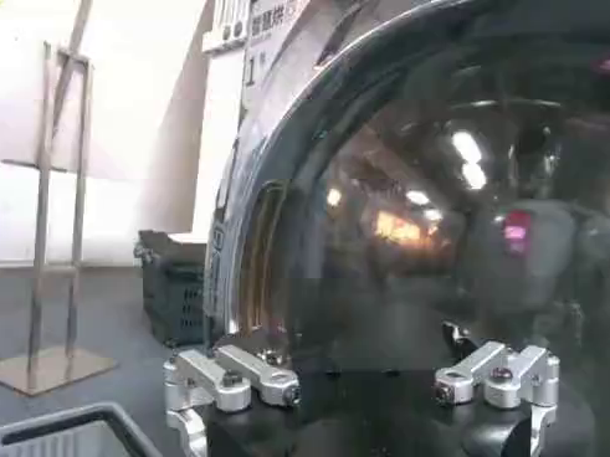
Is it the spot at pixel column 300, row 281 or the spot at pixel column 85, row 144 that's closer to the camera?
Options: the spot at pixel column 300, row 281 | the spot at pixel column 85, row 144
the spot at pixel column 300, row 281
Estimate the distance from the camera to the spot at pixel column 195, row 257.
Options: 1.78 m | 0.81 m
1.78 m
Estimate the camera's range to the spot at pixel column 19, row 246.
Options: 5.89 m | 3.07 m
3.07 m
